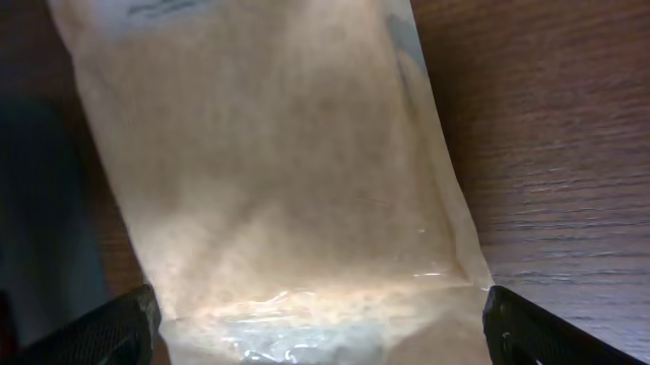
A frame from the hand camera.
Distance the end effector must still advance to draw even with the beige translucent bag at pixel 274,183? 35 mm.
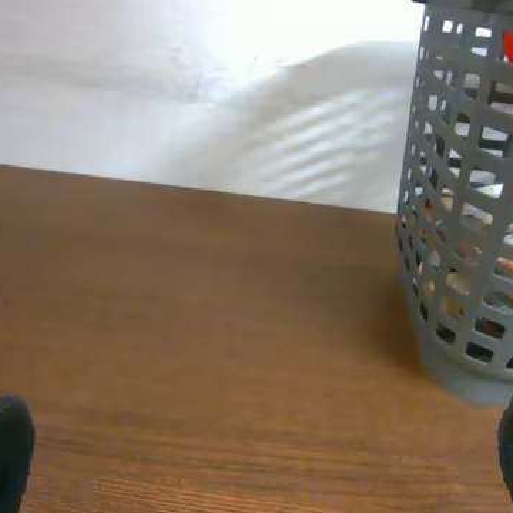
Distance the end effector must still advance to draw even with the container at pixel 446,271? 198 mm.
